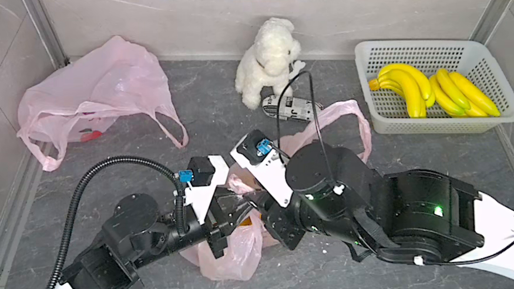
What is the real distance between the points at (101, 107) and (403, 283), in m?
0.749
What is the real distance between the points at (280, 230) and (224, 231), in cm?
10.3
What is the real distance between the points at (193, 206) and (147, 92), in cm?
53.1
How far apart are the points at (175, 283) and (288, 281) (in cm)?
22.2
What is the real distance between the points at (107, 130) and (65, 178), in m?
0.149
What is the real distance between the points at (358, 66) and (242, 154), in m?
0.655
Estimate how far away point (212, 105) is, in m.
1.131
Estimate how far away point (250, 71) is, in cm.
107.2
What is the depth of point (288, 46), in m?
0.999
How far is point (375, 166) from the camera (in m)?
1.011
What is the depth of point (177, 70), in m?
1.213
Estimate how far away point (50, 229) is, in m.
0.909
